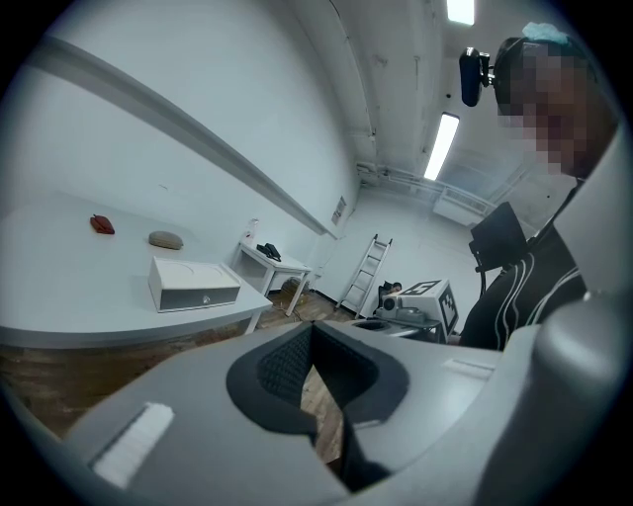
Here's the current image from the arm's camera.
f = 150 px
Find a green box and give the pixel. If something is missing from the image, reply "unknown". unknown
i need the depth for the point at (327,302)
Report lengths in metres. 3.36
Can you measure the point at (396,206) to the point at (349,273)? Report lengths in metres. 1.98
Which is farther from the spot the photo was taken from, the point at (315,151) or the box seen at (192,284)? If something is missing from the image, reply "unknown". point at (315,151)
